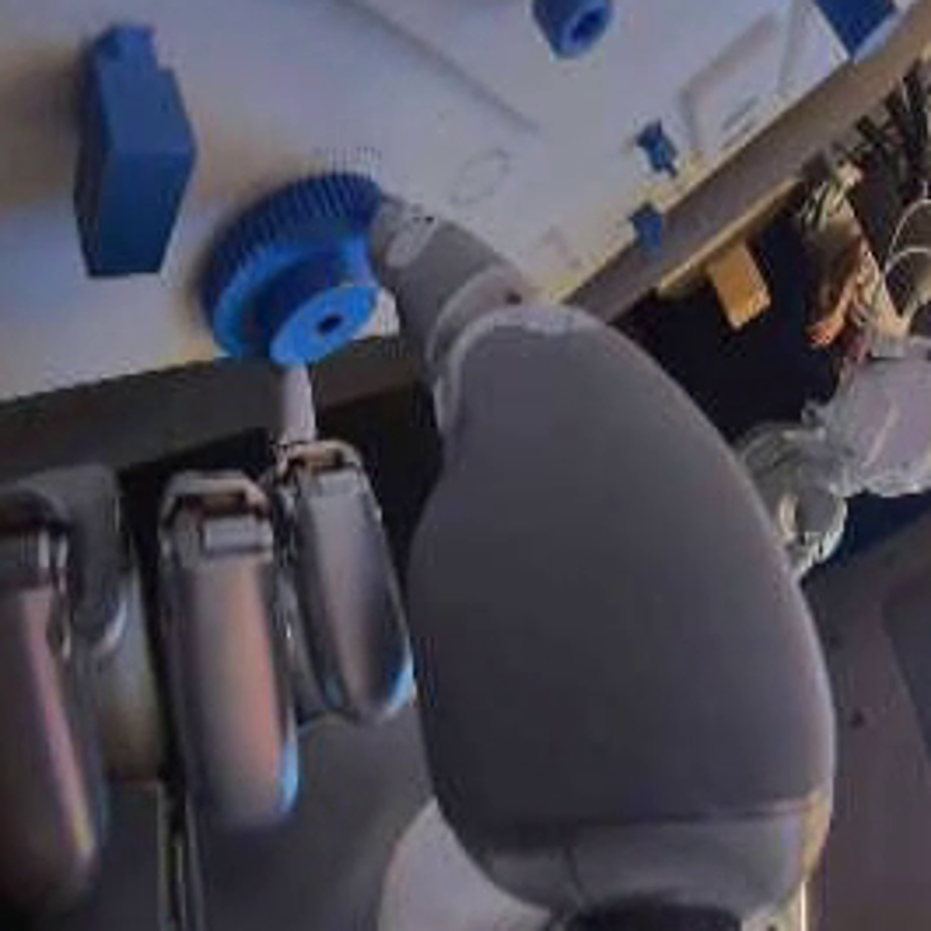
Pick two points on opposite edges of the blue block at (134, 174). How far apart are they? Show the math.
Actual span: about 3.1 cm
Opposite edges: (128, 273), (143, 28)
Span in pixels = sqrt((143 - 128)^2 + (273 - 28)^2) = 245 px
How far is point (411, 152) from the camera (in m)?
0.12
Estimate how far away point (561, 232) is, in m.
0.25
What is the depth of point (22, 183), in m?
0.06
